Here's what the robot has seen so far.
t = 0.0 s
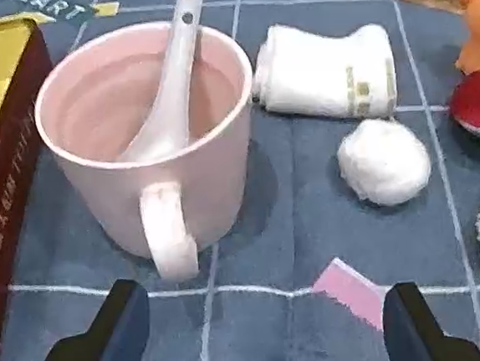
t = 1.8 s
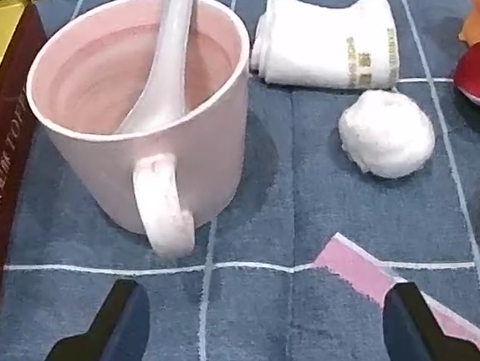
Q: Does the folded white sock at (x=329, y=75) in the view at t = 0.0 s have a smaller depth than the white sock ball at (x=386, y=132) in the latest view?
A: no
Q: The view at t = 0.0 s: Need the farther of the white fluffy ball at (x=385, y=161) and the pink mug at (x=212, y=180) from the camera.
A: the white fluffy ball
